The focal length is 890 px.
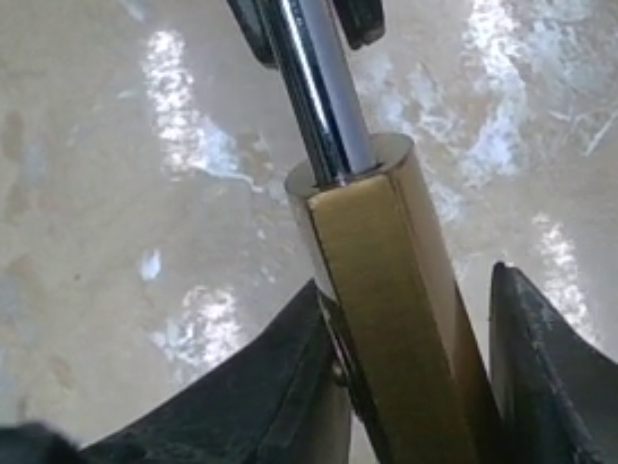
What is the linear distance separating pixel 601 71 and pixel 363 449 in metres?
0.160

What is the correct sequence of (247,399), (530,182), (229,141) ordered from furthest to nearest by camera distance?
1. (229,141)
2. (530,182)
3. (247,399)

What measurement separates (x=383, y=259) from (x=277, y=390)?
1.8cm

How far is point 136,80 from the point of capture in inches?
13.46

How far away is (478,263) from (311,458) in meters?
0.235

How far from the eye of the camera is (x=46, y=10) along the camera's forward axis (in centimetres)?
35.1

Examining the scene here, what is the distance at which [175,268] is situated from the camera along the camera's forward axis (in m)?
0.333

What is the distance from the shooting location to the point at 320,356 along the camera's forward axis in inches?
4.15

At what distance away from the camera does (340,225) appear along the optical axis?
0.097 m

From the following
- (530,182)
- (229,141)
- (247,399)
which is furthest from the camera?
(229,141)

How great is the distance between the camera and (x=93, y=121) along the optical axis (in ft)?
1.126

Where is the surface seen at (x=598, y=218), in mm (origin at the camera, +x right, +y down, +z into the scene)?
(103, -5, 307)

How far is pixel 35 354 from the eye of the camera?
34.0cm

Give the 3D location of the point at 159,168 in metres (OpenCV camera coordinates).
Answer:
(-0.054, -0.024, 0.337)

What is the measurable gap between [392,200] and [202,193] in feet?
0.793

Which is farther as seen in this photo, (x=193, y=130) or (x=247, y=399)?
(x=193, y=130)

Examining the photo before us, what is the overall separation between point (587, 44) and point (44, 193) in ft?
0.681

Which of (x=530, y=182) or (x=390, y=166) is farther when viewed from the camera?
(x=530, y=182)

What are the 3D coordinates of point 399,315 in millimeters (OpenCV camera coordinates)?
(10, 9, 99)

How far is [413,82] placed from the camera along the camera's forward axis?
1.060ft

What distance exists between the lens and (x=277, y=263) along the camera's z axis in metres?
0.326

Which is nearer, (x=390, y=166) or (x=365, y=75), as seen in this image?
(x=390, y=166)

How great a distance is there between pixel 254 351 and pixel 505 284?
44 mm
